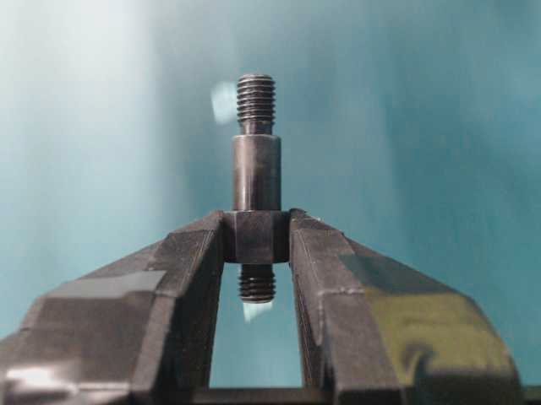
(1) What's the distance from my viewpoint to the shaft located at [255, 186]? Use cm. Answer in a sentence.
Solution: Its depth is about 15.6 cm.
(2) does pixel [458, 66] sit further than 50 cm away from the lens
Return a boolean.
Solution: false
(3) dist pixel [355, 91] to the shaft located at [255, 186]? Use cm. Tell me briefly.
Solution: Just about 10.7 cm.
(4) how far away is pixel [62, 65] from the camera in this shot
Use cm. Tell me briefly.
Solution: Close to 25.1 cm.
(5) distance from pixel [497, 144] to pixel [52, 61]? Use cm. Tell me briefly.
Solution: Estimated: 20.1 cm.
(6) What's the camera depth reading for pixel [52, 61]? Use cm. Tell me briefly.
Solution: Roughly 25.2 cm from the viewpoint.
